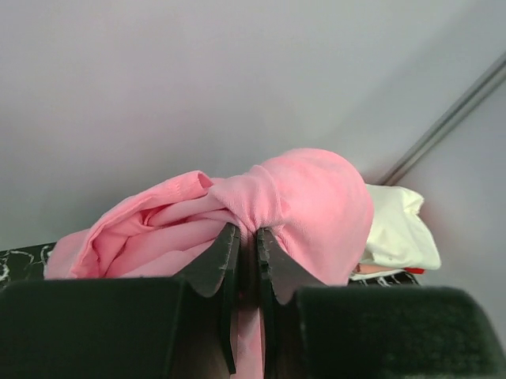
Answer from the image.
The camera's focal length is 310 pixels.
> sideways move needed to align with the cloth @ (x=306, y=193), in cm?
right 2.8
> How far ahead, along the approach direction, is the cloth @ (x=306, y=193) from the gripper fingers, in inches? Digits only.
0.8
